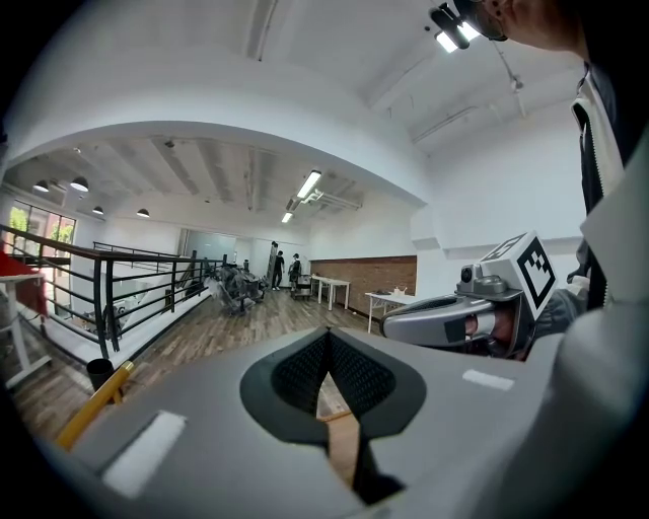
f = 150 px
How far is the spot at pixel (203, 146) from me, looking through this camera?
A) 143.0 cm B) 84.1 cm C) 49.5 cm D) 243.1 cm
D) 243.1 cm
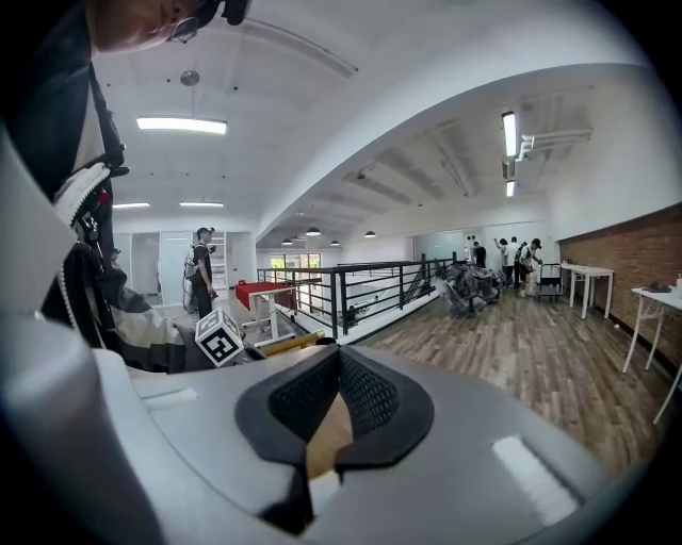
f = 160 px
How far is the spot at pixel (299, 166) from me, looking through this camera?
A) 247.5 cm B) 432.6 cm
A) 247.5 cm
